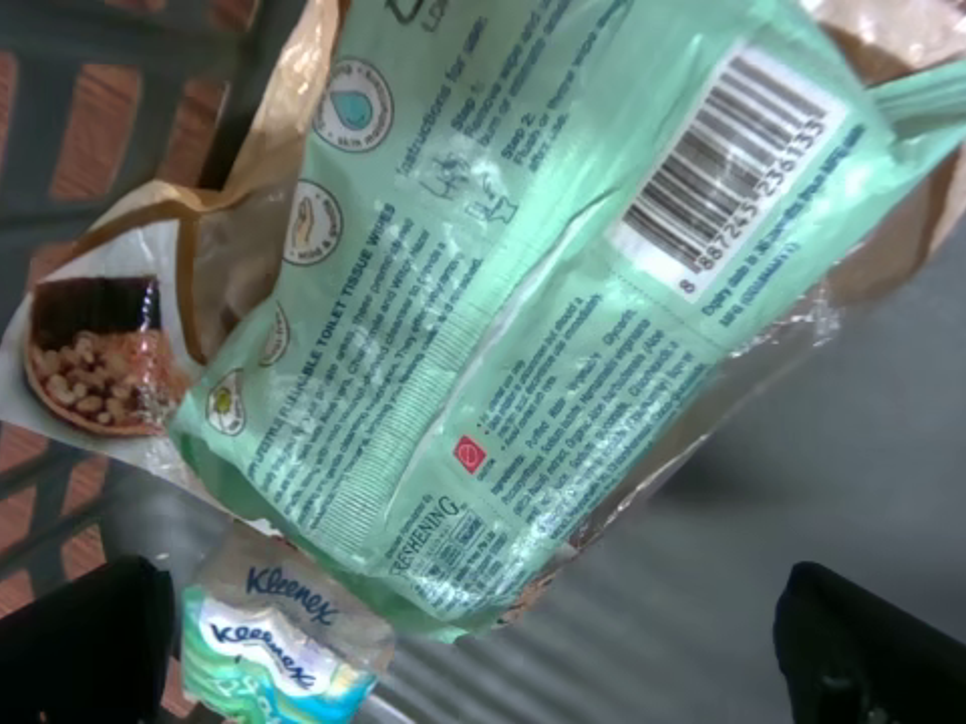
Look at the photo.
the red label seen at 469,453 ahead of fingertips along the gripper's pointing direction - 2.1 cm
